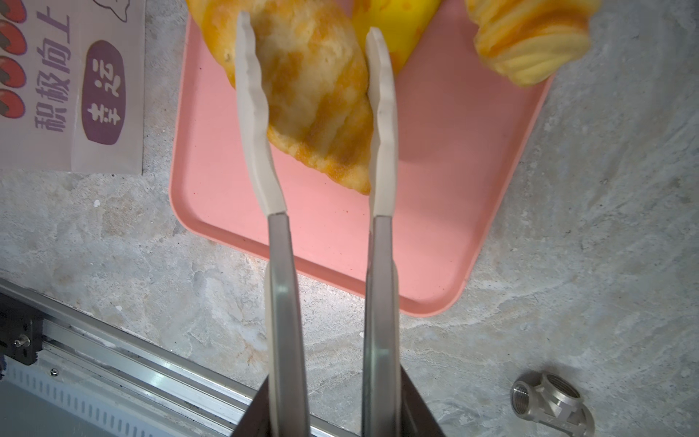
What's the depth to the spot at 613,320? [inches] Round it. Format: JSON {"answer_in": 7}
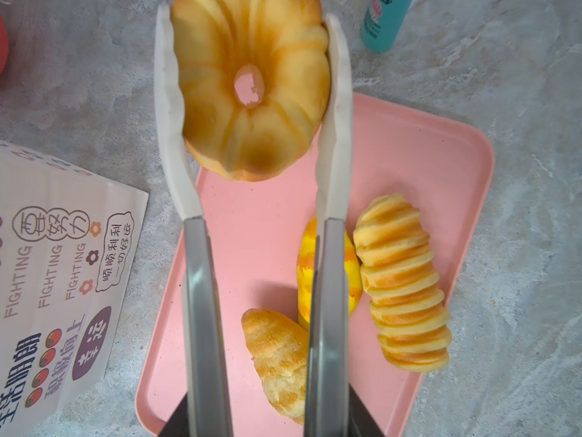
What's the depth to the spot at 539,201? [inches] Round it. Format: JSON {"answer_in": 11}
